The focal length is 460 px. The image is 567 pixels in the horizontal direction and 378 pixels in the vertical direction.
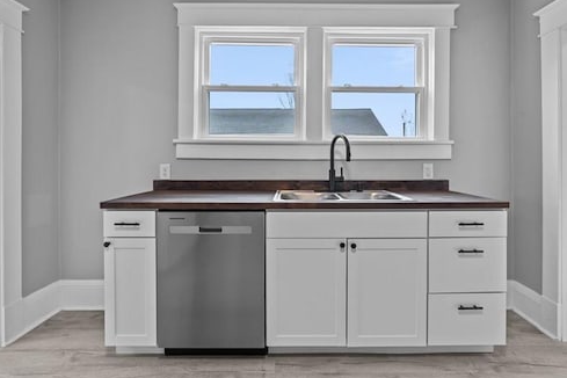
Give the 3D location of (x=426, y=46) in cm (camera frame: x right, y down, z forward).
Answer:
(107, -106, 336)

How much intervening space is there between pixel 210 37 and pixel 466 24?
1892 mm

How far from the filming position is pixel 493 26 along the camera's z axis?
3.29 m

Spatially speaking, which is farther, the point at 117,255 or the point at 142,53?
the point at 142,53

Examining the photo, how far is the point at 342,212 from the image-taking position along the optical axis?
2.51m

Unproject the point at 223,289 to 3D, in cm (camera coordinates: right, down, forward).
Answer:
(-33, 54, 252)

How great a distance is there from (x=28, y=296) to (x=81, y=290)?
0.41 metres

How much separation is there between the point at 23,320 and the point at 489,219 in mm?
2916

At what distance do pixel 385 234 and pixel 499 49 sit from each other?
71.9 inches

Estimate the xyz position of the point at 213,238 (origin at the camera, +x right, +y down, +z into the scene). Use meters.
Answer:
(-0.38, 0.26, 2.50)

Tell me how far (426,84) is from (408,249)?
1.46 metres

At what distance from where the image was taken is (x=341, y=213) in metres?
2.51

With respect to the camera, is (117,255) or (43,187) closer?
(117,255)

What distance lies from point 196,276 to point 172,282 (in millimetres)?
137

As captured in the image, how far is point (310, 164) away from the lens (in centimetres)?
337

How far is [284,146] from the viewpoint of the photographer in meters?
3.33

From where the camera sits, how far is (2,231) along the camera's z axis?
2.77 m

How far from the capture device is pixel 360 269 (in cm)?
252

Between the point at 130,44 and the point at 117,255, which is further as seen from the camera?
the point at 130,44

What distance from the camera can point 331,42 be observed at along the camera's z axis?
11.0ft

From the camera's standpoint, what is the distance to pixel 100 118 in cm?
337
